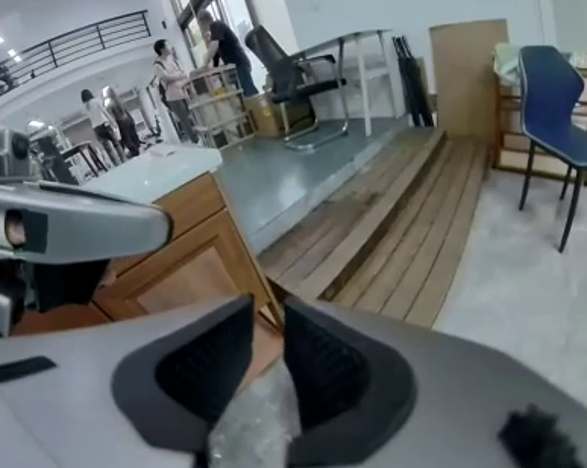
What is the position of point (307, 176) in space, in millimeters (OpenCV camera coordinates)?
(82, -331, 1292)

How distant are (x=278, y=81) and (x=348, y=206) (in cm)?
120.7

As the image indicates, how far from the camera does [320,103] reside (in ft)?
7.122

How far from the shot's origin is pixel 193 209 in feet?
1.181

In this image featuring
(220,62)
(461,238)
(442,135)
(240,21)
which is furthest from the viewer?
(240,21)

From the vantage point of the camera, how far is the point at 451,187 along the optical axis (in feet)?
3.737

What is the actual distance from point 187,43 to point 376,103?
15.371 ft

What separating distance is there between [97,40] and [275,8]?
15.206 ft

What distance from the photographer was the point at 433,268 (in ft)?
2.722

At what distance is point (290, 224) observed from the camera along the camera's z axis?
1.089m

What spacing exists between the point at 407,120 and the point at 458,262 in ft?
4.788

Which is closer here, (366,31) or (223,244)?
(223,244)

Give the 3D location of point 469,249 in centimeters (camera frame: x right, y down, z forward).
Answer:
(79.5, 9.9, 92.7)

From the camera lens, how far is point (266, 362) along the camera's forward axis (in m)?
0.696

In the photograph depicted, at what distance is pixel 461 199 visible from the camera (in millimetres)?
1047

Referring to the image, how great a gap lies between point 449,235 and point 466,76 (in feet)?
4.468

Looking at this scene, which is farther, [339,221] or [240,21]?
[240,21]

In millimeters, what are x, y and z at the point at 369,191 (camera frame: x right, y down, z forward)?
(399, -212, 1159)

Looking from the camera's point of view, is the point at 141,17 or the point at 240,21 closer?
the point at 240,21

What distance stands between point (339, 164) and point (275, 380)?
111.9 centimetres

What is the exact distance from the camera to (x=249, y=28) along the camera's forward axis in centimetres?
251.8

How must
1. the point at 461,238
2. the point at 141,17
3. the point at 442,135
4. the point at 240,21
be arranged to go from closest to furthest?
1. the point at 461,238
2. the point at 442,135
3. the point at 240,21
4. the point at 141,17

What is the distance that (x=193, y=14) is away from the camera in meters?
2.853
